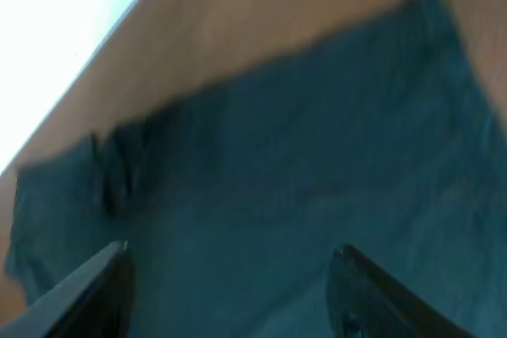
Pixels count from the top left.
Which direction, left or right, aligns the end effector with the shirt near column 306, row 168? My answer: right.
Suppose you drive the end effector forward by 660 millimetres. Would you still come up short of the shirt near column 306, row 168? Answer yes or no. no
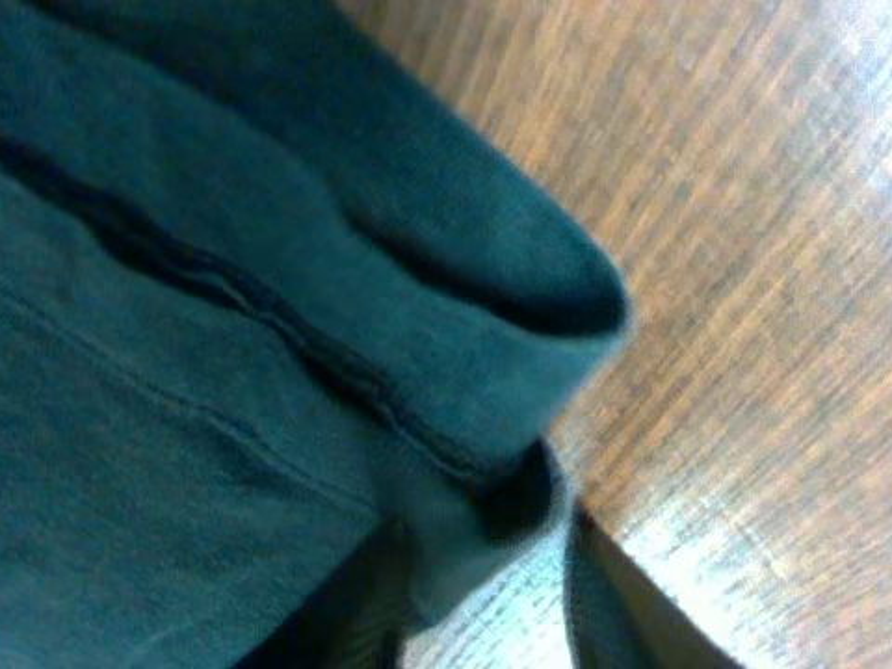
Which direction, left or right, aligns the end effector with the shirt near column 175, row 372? My answer: left.
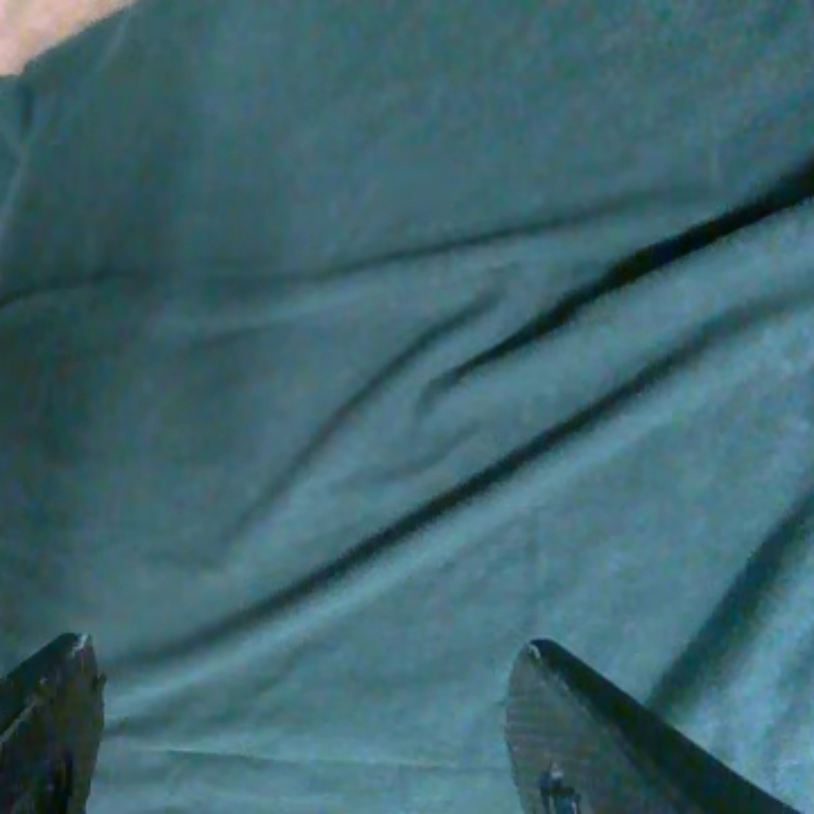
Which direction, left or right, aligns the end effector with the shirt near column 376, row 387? My answer: right.
